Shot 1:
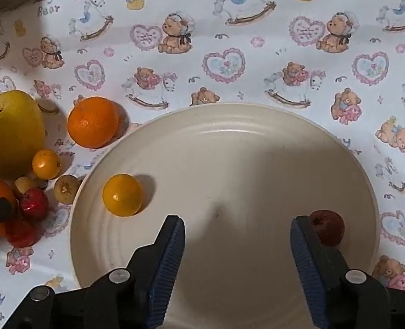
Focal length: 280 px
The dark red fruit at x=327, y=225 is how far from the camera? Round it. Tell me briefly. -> Depth: 15 centimeters.
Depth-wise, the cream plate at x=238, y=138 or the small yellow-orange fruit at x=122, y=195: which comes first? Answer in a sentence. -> The small yellow-orange fruit is nearer the lens.
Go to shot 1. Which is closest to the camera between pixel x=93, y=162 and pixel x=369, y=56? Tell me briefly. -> Pixel x=369, y=56, I think.
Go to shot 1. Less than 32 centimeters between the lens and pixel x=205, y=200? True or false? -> true
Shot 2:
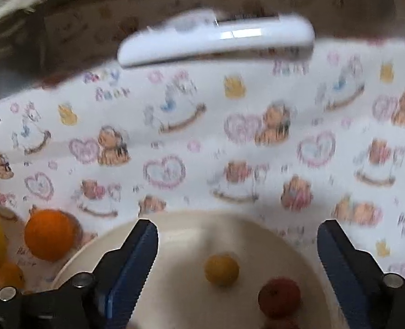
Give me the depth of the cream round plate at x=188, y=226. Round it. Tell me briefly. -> Depth: 23 centimeters.
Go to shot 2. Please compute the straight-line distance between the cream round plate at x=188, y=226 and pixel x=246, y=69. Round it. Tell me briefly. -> Around 13 centimeters.
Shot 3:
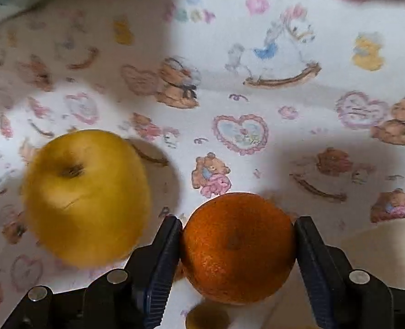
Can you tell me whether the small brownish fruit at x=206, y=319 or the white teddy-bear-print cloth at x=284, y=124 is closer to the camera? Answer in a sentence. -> That's the small brownish fruit.
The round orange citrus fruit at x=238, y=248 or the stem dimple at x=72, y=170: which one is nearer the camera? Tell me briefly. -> Should be the round orange citrus fruit.
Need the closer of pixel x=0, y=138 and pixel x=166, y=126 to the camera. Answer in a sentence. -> Pixel x=166, y=126 is nearer the lens.
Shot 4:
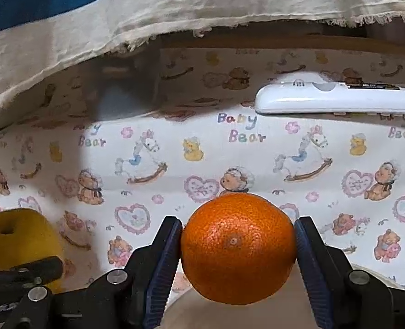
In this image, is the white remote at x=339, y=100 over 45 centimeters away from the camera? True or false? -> false
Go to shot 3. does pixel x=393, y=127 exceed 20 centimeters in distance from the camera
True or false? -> false
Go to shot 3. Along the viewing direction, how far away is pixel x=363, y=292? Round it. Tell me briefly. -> Close to 6 centimeters.
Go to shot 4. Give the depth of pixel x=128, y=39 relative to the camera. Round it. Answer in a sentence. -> It's 15 centimeters away.
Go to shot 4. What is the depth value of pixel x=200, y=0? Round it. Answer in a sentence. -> Pixel x=200, y=0 sits about 14 centimeters away.
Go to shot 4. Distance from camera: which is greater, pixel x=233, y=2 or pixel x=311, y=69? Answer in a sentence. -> It's pixel x=311, y=69.
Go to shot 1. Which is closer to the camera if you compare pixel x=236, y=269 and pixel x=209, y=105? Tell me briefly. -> Pixel x=236, y=269, it seems.
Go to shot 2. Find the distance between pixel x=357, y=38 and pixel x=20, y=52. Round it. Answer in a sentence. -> It comes to 29 centimeters.
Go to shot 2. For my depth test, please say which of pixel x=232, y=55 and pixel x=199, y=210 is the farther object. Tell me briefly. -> Pixel x=199, y=210, by depth.
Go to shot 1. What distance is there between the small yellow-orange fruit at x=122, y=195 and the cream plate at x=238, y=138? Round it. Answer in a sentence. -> That's roughly 10 centimeters.
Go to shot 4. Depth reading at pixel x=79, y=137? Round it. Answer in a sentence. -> The camera is 23 centimeters from pixel x=79, y=137.
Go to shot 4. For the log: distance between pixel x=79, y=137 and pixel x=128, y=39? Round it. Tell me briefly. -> Straight line: 12 centimeters.
